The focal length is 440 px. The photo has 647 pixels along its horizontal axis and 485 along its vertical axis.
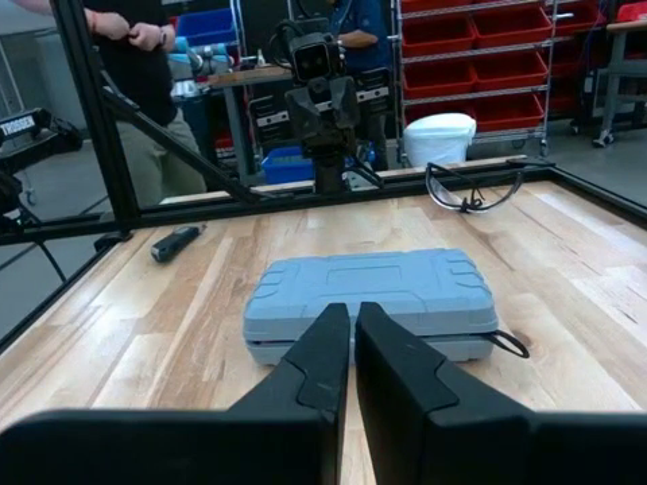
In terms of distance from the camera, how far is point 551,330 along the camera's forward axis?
368mm

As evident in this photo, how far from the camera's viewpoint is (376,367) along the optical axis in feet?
0.267

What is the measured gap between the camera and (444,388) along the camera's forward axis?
0.065 m

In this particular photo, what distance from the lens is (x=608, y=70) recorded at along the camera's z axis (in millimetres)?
3636

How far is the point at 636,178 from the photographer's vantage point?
3027 mm

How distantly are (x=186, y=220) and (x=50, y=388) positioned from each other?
42.2cm

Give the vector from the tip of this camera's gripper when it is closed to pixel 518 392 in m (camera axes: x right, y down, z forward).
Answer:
(0.129, 0.086, 0.199)

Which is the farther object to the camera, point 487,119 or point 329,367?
point 487,119

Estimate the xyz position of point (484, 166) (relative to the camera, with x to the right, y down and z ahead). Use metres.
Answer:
(0.286, -0.136, 0.793)

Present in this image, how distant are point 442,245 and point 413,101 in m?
3.258

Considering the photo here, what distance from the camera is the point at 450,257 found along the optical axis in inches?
16.23

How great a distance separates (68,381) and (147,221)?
1.387 feet

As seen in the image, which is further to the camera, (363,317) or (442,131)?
(442,131)

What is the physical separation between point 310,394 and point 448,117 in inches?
100.51

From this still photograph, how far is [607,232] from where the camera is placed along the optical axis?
528 mm

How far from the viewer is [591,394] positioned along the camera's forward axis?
0.990ft

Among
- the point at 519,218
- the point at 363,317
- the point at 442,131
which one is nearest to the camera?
the point at 363,317

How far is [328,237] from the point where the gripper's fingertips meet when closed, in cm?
49.7

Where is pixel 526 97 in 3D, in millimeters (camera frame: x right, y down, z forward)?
(1640, -1174, 3607)

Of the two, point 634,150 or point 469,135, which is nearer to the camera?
point 469,135

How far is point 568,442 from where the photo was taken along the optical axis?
3.6cm

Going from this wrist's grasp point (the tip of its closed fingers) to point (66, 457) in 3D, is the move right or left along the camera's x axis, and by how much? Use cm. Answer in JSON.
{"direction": "left", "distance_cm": 2.7}

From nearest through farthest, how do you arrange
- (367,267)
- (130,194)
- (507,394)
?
1. (507,394)
2. (367,267)
3. (130,194)

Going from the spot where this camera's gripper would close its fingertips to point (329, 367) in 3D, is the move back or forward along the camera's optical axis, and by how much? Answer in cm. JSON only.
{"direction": "back", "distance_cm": 3.9}

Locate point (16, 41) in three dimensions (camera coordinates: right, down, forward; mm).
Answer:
(-2777, -1824, 3830)

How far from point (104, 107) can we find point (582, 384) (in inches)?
28.35

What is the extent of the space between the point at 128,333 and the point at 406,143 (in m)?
2.095
